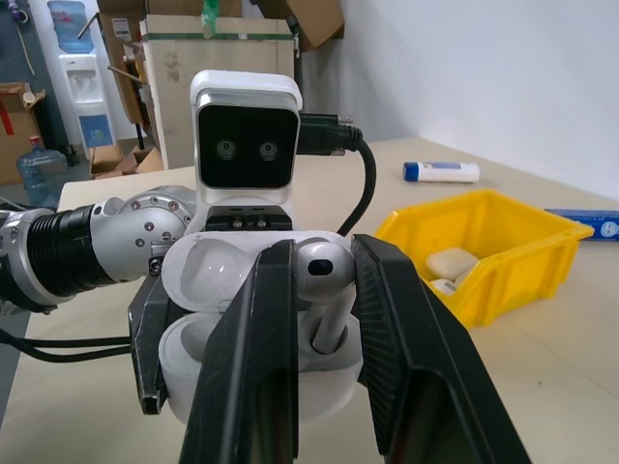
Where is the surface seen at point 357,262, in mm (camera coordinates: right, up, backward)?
(13, -7, -89)

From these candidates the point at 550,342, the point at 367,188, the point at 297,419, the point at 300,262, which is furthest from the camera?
the point at 550,342

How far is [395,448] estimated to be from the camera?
6.6cm

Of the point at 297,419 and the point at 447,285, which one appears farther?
the point at 447,285

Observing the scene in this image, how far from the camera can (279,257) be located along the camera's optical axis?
0.079 metres

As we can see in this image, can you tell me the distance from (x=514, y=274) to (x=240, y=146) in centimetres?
26.8

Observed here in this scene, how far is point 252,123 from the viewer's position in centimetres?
14.6

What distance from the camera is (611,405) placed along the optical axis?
267 mm

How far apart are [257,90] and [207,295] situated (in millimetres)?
83

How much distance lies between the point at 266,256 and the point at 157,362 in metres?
0.045

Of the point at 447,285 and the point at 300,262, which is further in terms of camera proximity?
the point at 447,285

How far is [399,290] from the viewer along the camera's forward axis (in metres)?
0.069

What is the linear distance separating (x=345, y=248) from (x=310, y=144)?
3.31 inches

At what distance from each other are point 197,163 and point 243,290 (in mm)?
97

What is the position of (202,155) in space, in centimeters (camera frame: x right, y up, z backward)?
(-4.0, 3.0, -15.1)

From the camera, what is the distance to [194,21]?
968 millimetres

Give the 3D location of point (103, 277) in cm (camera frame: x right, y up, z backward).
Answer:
(-12.3, -2.9, -23.3)

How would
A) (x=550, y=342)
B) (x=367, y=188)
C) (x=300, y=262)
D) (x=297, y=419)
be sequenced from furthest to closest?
1. (x=550, y=342)
2. (x=367, y=188)
3. (x=300, y=262)
4. (x=297, y=419)

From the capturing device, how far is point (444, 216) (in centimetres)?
40.1

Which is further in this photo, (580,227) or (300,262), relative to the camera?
(580,227)

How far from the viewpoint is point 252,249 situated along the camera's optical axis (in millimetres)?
121

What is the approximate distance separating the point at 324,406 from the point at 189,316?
4.2cm

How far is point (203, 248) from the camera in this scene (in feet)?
0.391
